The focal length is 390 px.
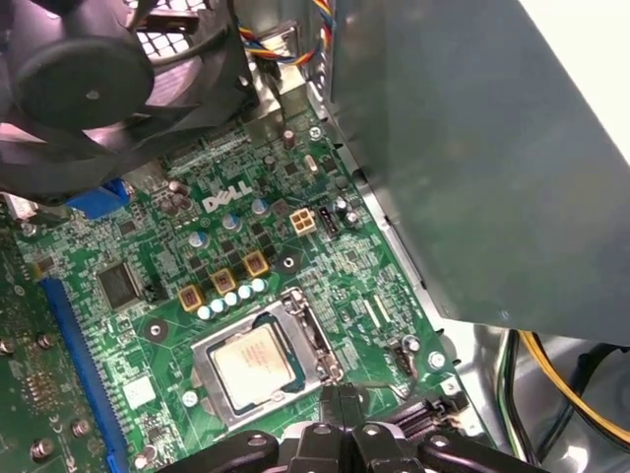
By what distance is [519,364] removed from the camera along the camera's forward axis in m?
0.20

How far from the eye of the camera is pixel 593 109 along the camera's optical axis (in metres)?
0.06

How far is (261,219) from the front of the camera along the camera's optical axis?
0.21 meters

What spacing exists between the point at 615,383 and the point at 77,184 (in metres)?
0.27

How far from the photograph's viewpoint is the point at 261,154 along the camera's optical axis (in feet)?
0.70

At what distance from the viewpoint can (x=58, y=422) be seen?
6.23 inches

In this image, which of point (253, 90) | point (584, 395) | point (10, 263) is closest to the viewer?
point (253, 90)

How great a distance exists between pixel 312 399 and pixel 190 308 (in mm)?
74

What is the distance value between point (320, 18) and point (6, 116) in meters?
0.11

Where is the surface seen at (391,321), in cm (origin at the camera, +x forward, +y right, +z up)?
(19.8, 3.9, -4.1)

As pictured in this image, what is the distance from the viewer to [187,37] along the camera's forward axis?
5.92 inches

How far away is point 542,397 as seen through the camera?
7.91 inches

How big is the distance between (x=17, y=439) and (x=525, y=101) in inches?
7.41

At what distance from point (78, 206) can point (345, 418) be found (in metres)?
0.16

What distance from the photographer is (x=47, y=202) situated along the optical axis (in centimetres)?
14.9

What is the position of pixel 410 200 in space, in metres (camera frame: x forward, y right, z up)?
(0.167, 0.041, 0.018)

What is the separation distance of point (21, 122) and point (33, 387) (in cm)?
10.4

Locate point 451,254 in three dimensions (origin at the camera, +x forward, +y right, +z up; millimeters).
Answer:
(152, 53, -5)

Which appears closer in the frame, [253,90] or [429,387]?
[253,90]

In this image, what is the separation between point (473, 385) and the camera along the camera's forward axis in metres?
0.20

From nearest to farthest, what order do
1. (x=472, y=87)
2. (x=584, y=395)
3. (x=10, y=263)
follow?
(x=472, y=87) < (x=10, y=263) < (x=584, y=395)

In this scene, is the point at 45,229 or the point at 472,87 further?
the point at 45,229
